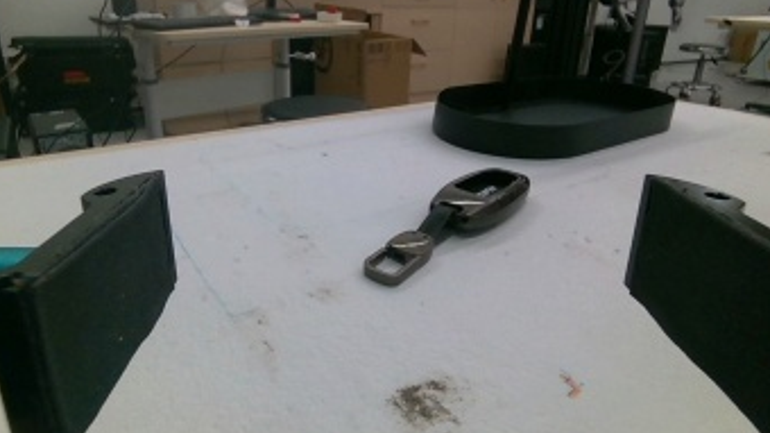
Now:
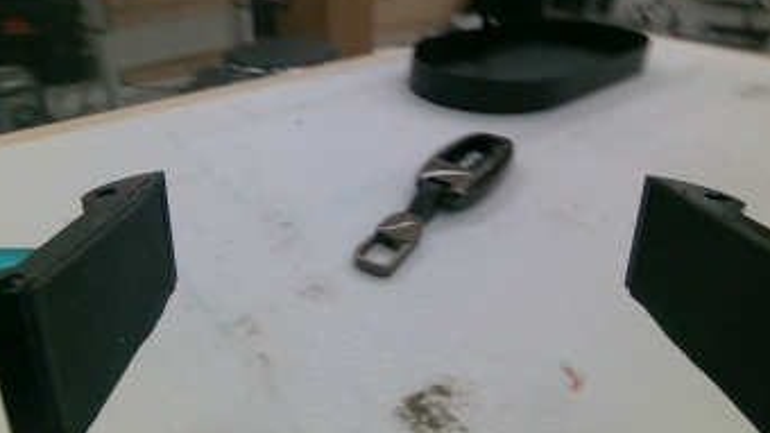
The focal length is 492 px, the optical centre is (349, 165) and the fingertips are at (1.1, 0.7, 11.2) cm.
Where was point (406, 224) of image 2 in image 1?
[417, 244]
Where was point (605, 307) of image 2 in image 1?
[609, 327]
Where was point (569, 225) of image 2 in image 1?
[580, 255]
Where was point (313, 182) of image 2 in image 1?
[332, 204]
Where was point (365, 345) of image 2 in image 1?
[366, 342]
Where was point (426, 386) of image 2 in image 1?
[422, 381]
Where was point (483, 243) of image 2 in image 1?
[492, 264]
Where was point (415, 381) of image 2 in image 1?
[412, 376]
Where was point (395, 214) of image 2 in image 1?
[406, 232]
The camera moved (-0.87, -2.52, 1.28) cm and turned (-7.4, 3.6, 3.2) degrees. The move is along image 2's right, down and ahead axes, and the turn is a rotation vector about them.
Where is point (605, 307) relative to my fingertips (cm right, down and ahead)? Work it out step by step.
Match in image 1: (609, 327)
Lens distortion: small
Corrected for the turn = (609, 327) rotated by (7.4, -3.6, -3.2) degrees = (570, 243)
Shift in y = 243 − 307 = -64 px
Pixels from centre = 243 − 165 = 78 px
Depth = (focal length × move down − pixels from centre × move ahead) / shift = (492 × (-2.52) − 78 × 1.28) / (-64) = (-1239.84 − 99.84) / (-64) = -1339.68 / (-64) = 20.9 cm
Right of the camera = (x − centre x) × depth / focal length = (605 − 349) × 20.9 / 492 = 10.9 cm
Down from the camera = (y − centre y) × depth / focal length = (307 − 165) × 20.9 / 492 = 6.0 cm
From the fingertips = (right, down, depth) − fingertips = (10.9, 6.0, 20.9) − (1.1, 0.7, 11.2) = (9.8, 5.3, 9.7) cm
Would the fingertips close on that exact spot? no
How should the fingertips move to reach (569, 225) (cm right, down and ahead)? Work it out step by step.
Match in image 1: (580, 255)
Lens distortion: small
Corrected for the turn = (580, 255) rotated by (7.4, -3.6, -3.2) degrees = (543, 177)
Shift in y = 177 − 225 = -48 px
Pixels from centre = 177 − 165 = 12 px
Depth = (focal length × move down − pixels from centre × move ahead) / shift = (492 × (-2.52) − 12 × 1.28) / (-48) = (-1239.84 − 15.36) / (-48) = -1255.2 / (-48) = 26.2 cm
Right of the camera = (x − centre x) × depth / focal length = (569 − 349) × 26.2 / 492 = 11.7 cm
Down from the camera = (y − centre y) × depth / focal length = (225 − 165) × 26.2 / 492 = 3.2 cm
From the fingertips = (right, down, depth) − fingertips = (11.7, 3.2, 26.2) − (1.1, 0.7, 11.2) = (10.6, 2.5, 15.0) cm
Would the fingertips close on that exact spot? no
